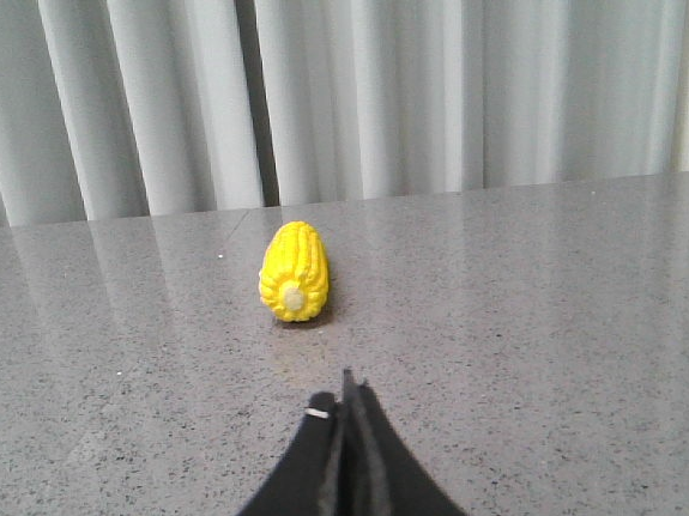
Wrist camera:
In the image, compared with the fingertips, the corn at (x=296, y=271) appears higher.
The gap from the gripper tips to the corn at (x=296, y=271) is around 293 millimetres.
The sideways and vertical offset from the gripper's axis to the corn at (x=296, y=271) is 31 millimetres to the left and 70 millimetres down.
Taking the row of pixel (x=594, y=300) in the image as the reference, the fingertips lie below it.
